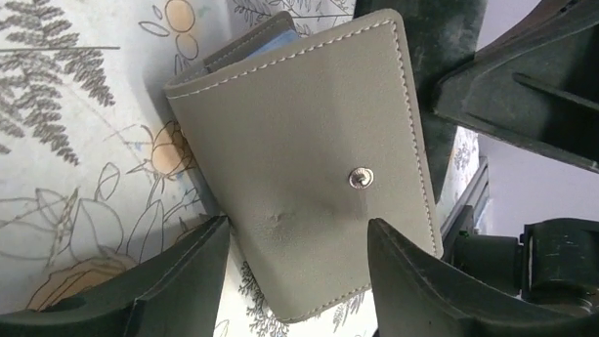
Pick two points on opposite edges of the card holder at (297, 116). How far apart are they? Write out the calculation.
Real size ≈ 7.2 cm
Opposite edges: (218, 200), (417, 108)
Size in pixels = √((417 − 218)² + (200 − 108)²) = 219 px
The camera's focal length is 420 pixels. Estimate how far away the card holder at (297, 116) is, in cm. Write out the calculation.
Depth = focal length × real size / size in pixels = 420 × 7.2 / 219 = 13.8 cm
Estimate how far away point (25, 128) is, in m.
0.096
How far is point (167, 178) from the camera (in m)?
0.132
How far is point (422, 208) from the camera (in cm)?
15.2
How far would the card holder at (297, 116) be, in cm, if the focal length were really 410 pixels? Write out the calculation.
Depth = focal length × real size / size in pixels = 410 × 7.2 / 219 = 13.5 cm
